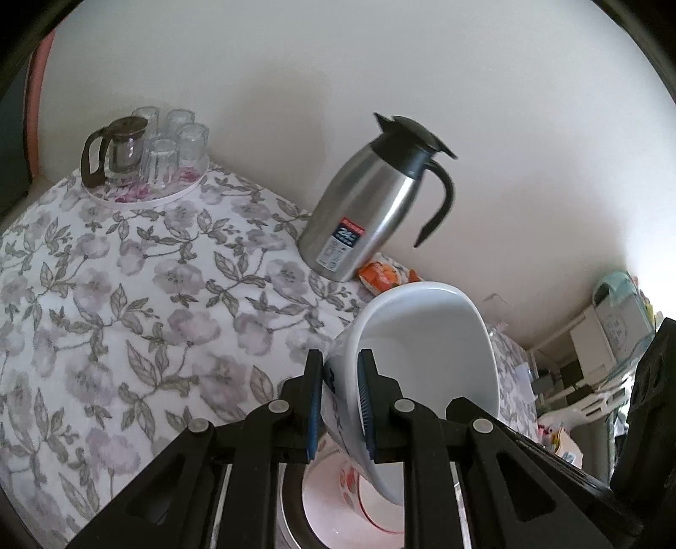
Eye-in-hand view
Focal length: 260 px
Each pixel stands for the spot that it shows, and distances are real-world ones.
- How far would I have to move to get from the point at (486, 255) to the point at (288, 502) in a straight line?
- 602 millimetres
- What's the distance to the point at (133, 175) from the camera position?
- 315 millimetres
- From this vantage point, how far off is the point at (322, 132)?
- 420 millimetres
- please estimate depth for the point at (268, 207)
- 464 millimetres
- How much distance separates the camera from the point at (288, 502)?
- 167 millimetres
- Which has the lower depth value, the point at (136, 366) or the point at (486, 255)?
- the point at (136, 366)
